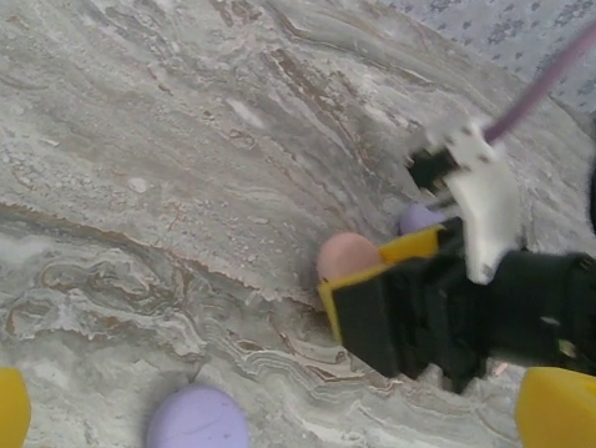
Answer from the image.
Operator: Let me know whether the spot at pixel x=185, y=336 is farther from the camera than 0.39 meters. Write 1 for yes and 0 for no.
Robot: 0
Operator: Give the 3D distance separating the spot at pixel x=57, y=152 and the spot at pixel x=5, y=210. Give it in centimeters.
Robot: 4.6 centimeters
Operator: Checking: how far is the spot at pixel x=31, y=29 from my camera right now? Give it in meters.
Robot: 0.289 meters
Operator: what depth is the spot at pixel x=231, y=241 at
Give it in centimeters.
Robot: 30.6 centimeters
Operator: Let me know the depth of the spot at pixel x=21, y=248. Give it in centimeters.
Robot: 23.1 centimeters
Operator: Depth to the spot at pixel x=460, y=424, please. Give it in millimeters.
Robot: 350 millimeters
